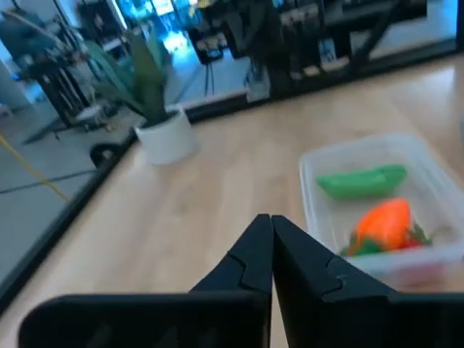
Compute the real length of the green pod at (374,183). 86 millimetres
need width of the green pod at (374,183) 28 millimetres
